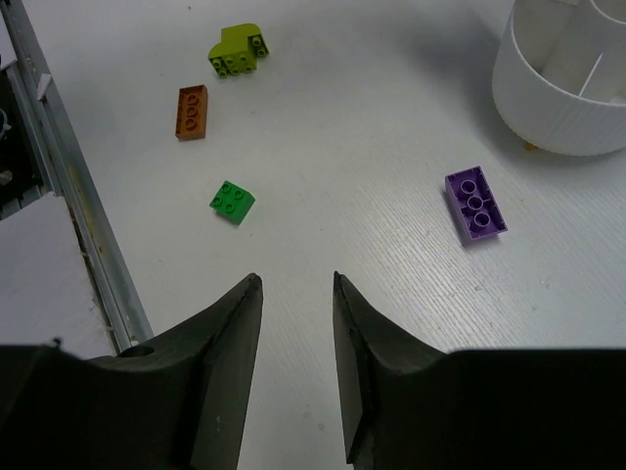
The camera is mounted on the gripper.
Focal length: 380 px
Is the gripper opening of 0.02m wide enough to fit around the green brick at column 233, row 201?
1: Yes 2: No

2

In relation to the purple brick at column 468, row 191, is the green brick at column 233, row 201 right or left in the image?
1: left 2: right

1

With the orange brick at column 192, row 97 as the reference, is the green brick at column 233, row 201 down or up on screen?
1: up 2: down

2

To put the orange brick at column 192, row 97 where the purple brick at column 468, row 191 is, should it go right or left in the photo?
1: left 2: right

2

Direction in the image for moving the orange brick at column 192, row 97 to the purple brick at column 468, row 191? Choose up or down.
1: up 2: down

2

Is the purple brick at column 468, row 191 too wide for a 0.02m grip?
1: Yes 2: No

1

